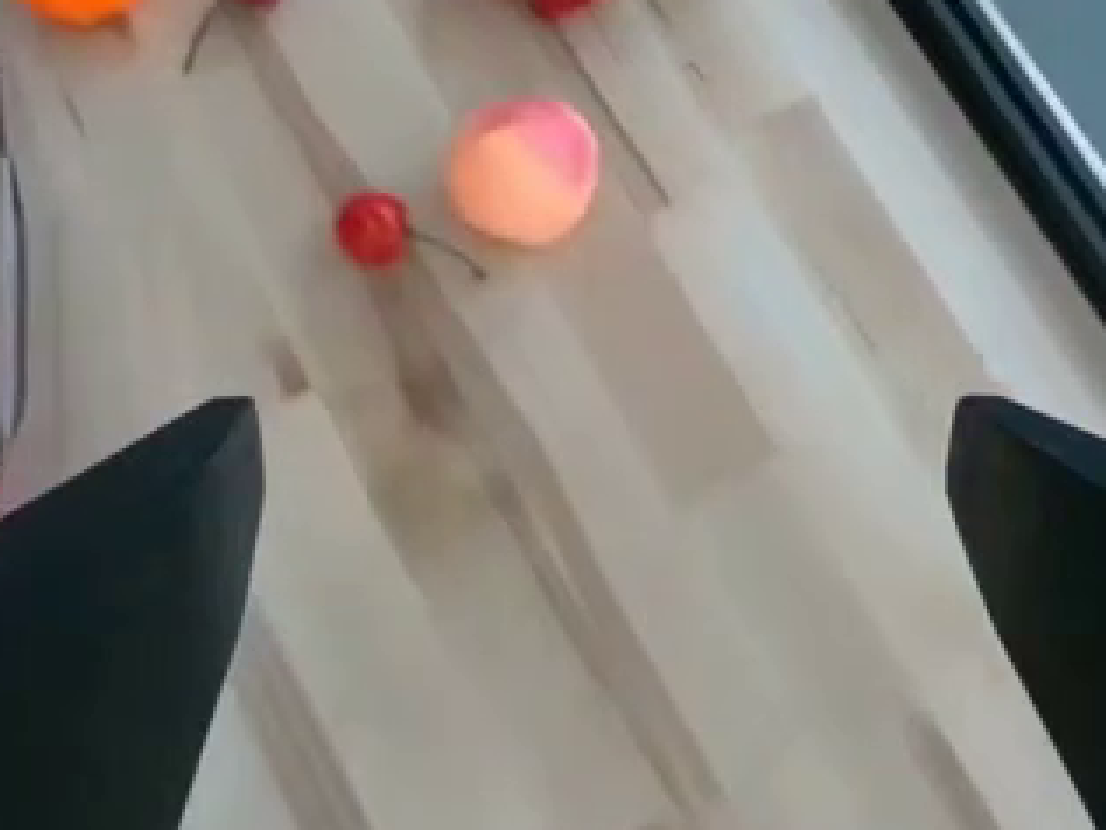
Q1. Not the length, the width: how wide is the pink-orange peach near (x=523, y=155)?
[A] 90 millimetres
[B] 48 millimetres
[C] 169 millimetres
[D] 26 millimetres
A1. [B]

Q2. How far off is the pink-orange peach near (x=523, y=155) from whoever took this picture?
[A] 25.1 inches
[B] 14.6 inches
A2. [B]

